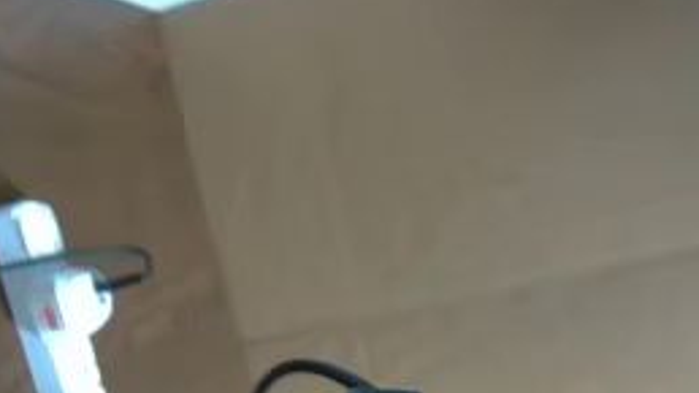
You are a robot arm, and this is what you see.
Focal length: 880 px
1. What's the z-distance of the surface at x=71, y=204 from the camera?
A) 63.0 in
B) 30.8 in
B) 30.8 in
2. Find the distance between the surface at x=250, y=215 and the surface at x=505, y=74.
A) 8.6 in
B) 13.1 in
B) 13.1 in
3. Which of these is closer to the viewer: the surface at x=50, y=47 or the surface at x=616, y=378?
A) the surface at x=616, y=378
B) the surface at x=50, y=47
B) the surface at x=50, y=47
